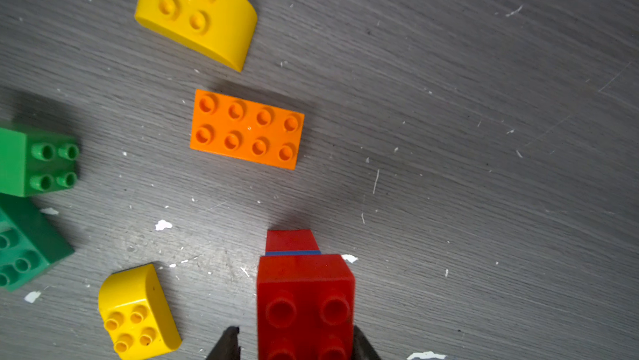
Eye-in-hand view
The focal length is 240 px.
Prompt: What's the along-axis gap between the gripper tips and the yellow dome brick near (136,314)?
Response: 42 millimeters

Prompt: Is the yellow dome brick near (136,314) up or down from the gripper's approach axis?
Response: down

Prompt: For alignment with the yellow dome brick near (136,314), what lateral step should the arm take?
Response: 104 millimeters to the left

